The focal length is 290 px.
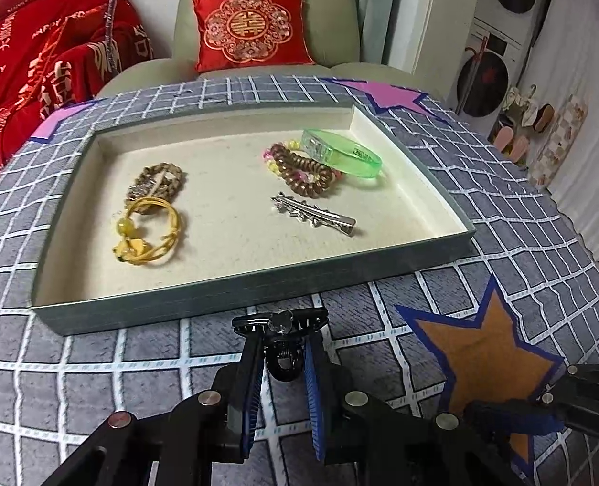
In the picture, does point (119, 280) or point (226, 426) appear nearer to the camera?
point (226, 426)

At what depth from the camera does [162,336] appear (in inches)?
5.71

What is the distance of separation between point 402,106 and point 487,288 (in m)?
0.368

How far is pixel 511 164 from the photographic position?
376 mm

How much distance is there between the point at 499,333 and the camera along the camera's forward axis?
0.559 feet

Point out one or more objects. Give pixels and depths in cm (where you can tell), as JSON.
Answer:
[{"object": "translucent green bangle", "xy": [340, 152]}, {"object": "brown braided bracelet", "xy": [159, 178]}, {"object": "silver metal hair clip", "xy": [313, 216], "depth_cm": 21.3}, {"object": "brown spiral hair tie", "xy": [304, 170]}, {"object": "white grid", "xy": [42, 369], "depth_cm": 11.3}]

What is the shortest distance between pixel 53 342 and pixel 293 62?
104.2cm

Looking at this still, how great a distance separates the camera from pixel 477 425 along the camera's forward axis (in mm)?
117

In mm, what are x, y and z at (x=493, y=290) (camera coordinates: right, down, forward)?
(156, 35, 197)

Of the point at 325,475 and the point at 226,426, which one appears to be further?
the point at 325,475

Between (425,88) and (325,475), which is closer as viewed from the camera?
(325,475)

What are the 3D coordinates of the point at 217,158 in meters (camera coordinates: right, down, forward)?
(-0.076, -0.080, 0.260)

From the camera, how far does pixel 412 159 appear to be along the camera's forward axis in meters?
0.245

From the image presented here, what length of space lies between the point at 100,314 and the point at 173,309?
0.042 meters

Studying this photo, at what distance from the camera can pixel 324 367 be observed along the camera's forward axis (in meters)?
0.093

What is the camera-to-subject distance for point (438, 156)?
0.324 metres

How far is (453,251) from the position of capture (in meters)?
0.196

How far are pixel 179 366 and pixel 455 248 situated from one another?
19.5cm
